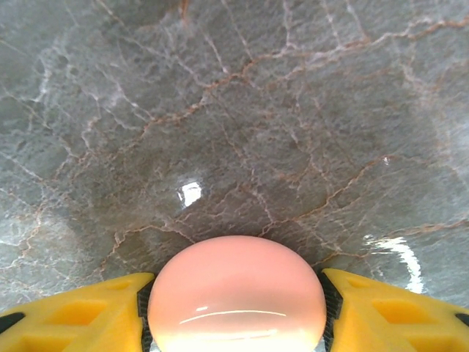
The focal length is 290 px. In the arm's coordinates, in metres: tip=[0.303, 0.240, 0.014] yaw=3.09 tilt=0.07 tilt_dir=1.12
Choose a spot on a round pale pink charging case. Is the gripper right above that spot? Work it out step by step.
Round pale pink charging case: pixel (233, 293)
Going straight down, the gripper lands at: (238, 281)
Error right in the image ≈ -0.001 m
Error up in the image ≈ 0.015 m (measured parallel to the ground, though from here the point appears below the landing spot)
Image right, in the arm's axes = (cos(yaw), sin(yaw)) = (cos(3.09), sin(3.09)) = (-0.999, 0.052)
Image up, in the arm's axes = (-sin(yaw), cos(yaw)) = (-0.052, -0.999)
Move = error right * image right + error up * image up = -0.001 * (-0.999, 0.052) + 0.015 * (-0.052, -0.999) = (0.000, -0.015) m
Goal = tip + move = (0.303, 0.240) + (0.000, -0.015) = (0.303, 0.225) m
Distance to move = sqrt(0.000^2 + (-0.015)^2) = 0.015 m
Lined up (within 0.02 m)? 0.015 < 0.02, so yes
